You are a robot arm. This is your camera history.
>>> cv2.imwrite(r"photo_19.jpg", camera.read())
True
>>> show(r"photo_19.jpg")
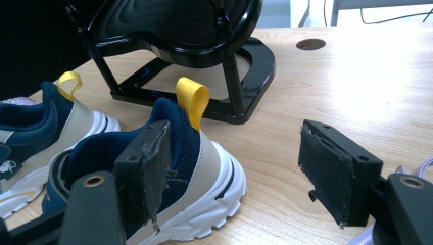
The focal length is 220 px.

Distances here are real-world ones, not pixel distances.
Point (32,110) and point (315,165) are 322 mm apart.
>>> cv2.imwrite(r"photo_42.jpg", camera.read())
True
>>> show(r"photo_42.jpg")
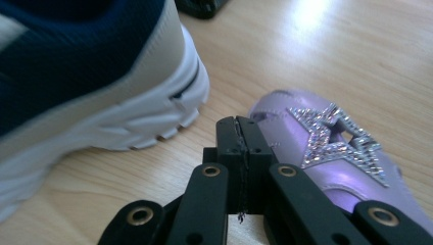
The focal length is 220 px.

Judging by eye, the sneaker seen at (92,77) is 84 mm from the camera.
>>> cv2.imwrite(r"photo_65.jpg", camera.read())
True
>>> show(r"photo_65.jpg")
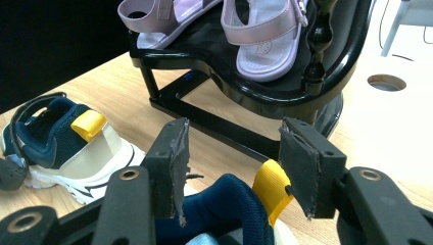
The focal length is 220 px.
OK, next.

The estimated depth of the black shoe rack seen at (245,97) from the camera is 190 mm.
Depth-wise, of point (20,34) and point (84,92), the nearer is point (84,92).
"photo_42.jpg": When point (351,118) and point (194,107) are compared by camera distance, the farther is point (351,118).
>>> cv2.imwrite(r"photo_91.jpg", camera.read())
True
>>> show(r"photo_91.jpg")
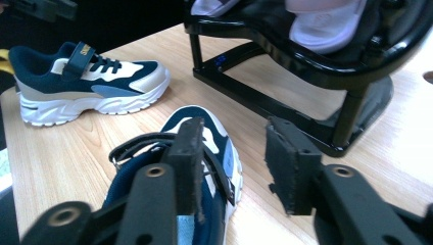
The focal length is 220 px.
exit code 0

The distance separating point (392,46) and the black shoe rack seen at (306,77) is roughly 63 mm.
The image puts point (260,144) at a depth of 261 mm.
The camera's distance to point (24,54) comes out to 295 mm.
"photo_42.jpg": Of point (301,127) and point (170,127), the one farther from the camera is point (170,127).
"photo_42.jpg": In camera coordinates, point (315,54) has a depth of 212 mm.
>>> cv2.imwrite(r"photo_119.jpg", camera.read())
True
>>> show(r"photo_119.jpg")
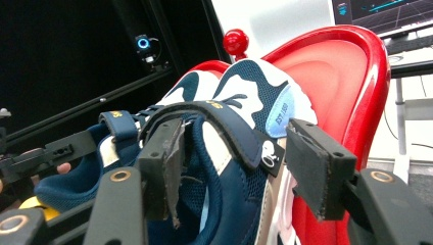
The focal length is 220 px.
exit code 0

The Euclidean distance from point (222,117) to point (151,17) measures 1416 mm.
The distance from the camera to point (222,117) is 104 mm.
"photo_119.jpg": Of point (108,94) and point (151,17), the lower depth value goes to point (108,94).
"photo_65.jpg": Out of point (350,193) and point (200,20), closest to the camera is point (350,193).
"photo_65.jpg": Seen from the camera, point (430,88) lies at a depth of 314 mm.
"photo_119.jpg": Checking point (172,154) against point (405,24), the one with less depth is point (172,154).
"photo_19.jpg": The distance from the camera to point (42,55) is 1020 mm.
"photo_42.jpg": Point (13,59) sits 65 mm from the camera.
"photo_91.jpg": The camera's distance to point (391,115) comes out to 274 mm.
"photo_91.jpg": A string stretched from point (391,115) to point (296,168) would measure 280 mm.
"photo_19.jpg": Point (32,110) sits 269 mm from the camera.
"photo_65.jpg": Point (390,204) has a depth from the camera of 54 mm.
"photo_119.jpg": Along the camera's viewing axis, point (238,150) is 110 mm out.
